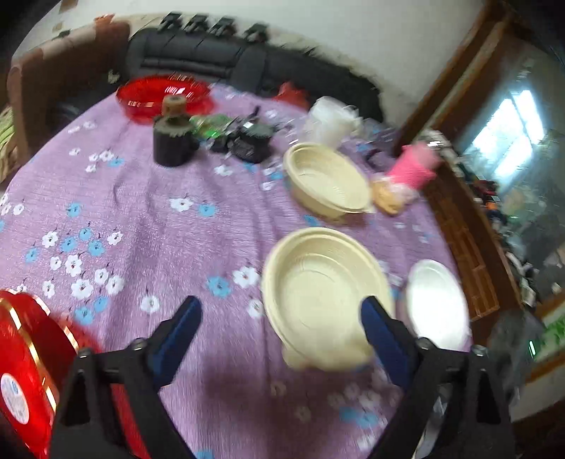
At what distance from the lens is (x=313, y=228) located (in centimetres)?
22.4

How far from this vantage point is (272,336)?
193 millimetres

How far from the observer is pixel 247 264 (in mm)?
223

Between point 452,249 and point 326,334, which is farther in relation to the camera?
point 452,249

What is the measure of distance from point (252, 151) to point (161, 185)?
0.469ft

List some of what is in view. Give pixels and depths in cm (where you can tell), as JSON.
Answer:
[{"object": "wooden cabinet", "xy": [470, 226]}, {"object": "red glass bowl", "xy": [161, 92]}, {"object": "black sofa", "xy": [198, 60], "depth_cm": 87.7}, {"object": "dark cup", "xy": [173, 148], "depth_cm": 24.2}]

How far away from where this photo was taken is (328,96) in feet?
3.735

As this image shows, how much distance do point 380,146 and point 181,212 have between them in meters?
0.465

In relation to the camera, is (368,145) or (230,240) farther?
(368,145)

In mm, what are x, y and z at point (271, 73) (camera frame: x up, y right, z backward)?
(962, -56, -1009)

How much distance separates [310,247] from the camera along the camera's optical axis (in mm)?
232

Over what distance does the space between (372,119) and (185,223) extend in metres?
1.485

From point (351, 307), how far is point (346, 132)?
312mm

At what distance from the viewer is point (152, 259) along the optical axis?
18.8cm

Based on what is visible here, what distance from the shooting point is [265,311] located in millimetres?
202

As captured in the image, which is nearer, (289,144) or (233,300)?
(233,300)

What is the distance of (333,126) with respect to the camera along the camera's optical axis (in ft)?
1.134

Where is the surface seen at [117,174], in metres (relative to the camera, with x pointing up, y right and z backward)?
(0.083, -0.216, -0.218)
